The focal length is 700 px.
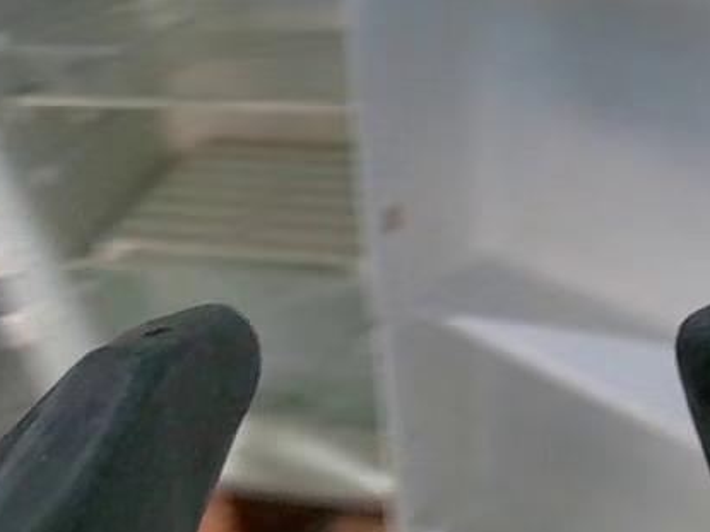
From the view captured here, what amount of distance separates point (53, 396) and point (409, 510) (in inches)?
19.30

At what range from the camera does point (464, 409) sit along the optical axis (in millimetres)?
442

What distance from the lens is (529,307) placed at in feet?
1.28

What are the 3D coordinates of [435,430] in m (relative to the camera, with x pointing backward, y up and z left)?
(-0.466, -0.111, -0.055)

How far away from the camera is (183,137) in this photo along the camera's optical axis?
927mm

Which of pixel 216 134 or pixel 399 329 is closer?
pixel 399 329

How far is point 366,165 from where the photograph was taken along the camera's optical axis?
367 millimetres

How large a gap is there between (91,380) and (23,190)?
2.195 ft

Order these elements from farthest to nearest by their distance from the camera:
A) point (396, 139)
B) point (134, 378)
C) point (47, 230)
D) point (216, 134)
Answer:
point (216, 134)
point (47, 230)
point (396, 139)
point (134, 378)

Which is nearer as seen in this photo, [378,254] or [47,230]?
[378,254]

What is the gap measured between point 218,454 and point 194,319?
0.02m

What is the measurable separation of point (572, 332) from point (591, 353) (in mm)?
16

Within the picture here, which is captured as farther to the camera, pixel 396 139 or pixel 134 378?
pixel 396 139

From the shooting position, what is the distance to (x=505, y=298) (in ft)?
1.30

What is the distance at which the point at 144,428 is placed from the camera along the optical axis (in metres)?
0.07

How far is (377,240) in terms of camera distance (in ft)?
1.27

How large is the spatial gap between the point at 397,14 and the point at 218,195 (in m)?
0.52

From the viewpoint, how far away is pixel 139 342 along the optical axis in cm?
8.0

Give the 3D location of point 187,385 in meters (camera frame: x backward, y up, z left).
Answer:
(-0.080, -0.013, 0.019)

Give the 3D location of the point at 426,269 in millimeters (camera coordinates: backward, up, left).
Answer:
(-401, -2, -42)

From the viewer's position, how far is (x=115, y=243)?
74.5cm

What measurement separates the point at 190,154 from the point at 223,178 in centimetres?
8.3

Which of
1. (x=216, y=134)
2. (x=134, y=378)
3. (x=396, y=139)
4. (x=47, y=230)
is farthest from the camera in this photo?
(x=216, y=134)
